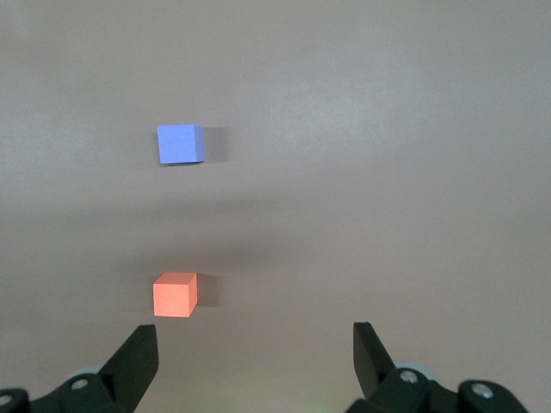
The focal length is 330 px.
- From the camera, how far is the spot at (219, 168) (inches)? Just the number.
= 23.3
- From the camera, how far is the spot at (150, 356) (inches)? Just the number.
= 5.7
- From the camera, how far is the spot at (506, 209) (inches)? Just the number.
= 23.5
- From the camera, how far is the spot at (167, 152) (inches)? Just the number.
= 21.0
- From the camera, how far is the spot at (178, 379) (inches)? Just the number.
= 26.2
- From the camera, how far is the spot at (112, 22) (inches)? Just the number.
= 21.8
